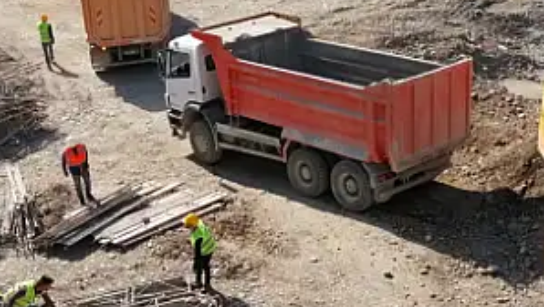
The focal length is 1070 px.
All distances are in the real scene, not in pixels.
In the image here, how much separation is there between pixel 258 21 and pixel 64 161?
4.03 metres

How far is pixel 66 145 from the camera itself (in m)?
18.2

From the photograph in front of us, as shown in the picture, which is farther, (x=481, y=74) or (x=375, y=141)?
(x=481, y=74)

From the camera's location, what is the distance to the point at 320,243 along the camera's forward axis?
47.1ft

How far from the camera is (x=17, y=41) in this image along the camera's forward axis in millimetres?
23254

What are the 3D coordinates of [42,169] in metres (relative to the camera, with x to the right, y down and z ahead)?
(-3.70, 0.25, 17.41)

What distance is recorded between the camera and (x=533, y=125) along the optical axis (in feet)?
56.4

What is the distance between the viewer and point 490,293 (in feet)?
42.3

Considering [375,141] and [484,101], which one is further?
[484,101]

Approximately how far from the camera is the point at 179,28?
921 inches

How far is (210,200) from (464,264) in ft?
13.1

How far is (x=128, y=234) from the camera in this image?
14.7 metres

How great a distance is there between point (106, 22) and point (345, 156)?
776 centimetres

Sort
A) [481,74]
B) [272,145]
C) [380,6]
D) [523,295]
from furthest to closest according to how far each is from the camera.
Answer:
[380,6]
[481,74]
[272,145]
[523,295]

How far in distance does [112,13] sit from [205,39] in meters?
4.88

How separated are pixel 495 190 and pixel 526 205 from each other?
68 cm

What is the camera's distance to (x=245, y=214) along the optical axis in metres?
15.2

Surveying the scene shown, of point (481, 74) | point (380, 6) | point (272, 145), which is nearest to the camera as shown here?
point (272, 145)

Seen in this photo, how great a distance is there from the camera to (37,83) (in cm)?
2096

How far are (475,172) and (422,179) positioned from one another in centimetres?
128

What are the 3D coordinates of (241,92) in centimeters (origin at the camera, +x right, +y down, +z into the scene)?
(-45, -92, 1597)

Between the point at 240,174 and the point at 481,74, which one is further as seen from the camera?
the point at 481,74

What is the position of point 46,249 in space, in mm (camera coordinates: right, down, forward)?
(-3063, 1300, 14703)
